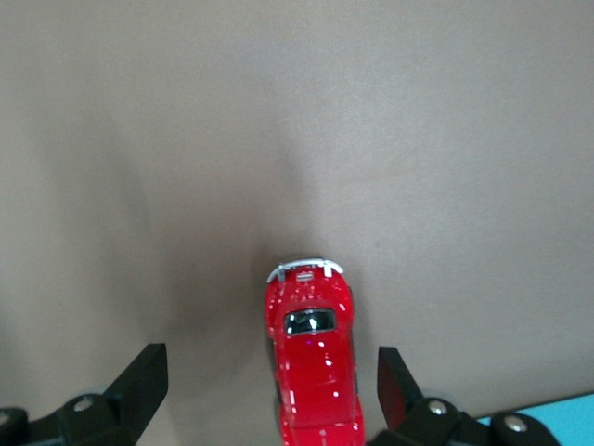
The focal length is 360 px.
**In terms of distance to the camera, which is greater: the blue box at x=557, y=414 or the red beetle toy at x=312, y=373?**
the blue box

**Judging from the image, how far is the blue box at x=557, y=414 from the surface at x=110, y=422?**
22.1 cm

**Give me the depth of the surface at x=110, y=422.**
10.0 cm

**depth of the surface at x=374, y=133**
18.3 cm

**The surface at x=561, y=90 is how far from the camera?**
18.3 cm

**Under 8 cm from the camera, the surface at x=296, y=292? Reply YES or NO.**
NO

